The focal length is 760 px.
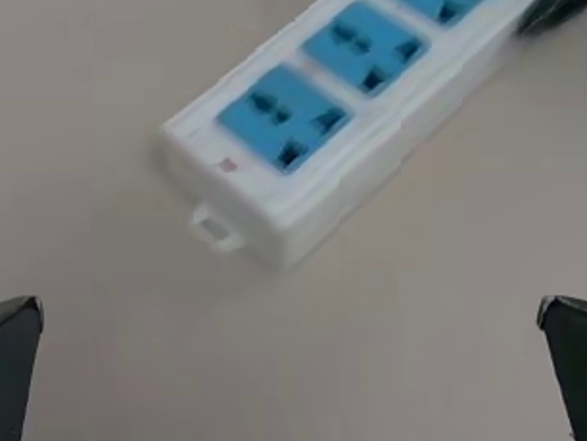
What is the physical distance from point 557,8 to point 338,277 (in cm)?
13.4

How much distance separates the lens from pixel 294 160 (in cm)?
25.2

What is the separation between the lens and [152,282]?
24.7cm

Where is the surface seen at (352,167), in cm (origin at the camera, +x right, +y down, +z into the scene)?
(1.8, -1.7, 24.6)

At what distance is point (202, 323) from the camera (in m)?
0.24

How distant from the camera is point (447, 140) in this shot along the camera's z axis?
11.20 inches

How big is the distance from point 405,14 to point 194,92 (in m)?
0.08

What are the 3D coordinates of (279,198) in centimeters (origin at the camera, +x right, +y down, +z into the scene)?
(-0.5, -0.7, 23.8)

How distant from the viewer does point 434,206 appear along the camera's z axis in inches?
10.55

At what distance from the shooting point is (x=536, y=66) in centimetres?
30.8

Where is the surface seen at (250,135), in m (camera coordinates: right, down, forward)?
(-0.015, -0.028, 0.249)

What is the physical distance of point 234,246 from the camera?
0.26 metres

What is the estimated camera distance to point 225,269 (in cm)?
25.2

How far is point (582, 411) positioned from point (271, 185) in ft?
0.51

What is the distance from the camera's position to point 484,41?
0.27m
